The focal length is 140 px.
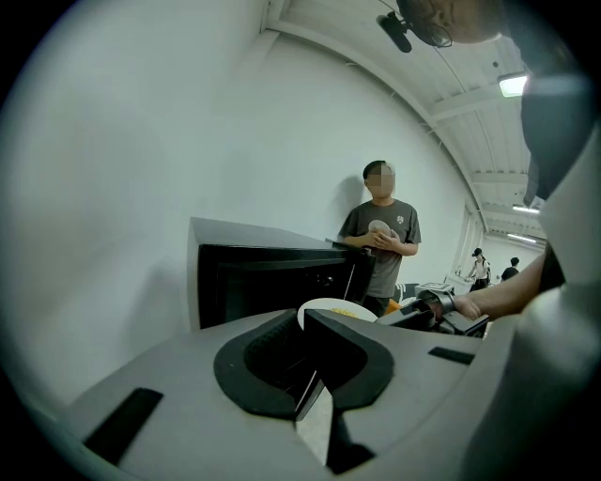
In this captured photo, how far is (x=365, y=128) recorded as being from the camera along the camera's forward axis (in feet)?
3.484

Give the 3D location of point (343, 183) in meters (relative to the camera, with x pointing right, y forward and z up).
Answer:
(0.337, 1.081, 0.461)

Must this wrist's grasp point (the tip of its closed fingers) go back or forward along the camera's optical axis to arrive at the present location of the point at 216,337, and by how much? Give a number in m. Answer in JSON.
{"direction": "back", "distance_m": 0.047}

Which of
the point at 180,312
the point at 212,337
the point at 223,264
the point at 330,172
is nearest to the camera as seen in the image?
the point at 212,337

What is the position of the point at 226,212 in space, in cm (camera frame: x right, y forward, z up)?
(-46.0, 80.4, 16.9)

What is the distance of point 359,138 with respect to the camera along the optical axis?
1.056m

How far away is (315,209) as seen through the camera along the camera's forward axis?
3.413 ft

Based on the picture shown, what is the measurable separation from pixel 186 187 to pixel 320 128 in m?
1.029

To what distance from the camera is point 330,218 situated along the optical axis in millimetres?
1104

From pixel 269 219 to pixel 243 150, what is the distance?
0.479 m

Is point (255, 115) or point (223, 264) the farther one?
point (255, 115)

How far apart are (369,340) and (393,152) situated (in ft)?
5.909

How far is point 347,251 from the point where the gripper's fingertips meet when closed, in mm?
252

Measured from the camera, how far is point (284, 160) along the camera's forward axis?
0.886 meters

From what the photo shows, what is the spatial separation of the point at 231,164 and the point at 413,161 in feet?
6.473

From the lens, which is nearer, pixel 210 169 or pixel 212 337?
pixel 212 337

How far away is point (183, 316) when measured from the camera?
2.351 feet

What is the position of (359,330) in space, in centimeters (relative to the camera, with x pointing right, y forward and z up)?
(3.5, 7.5, -5.5)

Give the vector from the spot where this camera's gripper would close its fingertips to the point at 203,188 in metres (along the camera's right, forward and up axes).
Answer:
(-0.591, 0.606, 0.362)

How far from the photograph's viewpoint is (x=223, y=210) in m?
0.795

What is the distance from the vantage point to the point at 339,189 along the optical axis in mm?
1081

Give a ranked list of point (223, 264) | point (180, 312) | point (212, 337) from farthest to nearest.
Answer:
point (180, 312) > point (223, 264) > point (212, 337)

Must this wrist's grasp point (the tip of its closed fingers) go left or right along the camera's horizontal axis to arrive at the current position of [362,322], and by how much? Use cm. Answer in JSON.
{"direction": "right", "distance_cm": 3.3}

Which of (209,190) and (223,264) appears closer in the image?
(223,264)

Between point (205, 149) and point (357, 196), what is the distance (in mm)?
1182

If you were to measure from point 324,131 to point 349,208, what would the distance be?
2.169ft

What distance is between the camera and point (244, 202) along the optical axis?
2.755ft
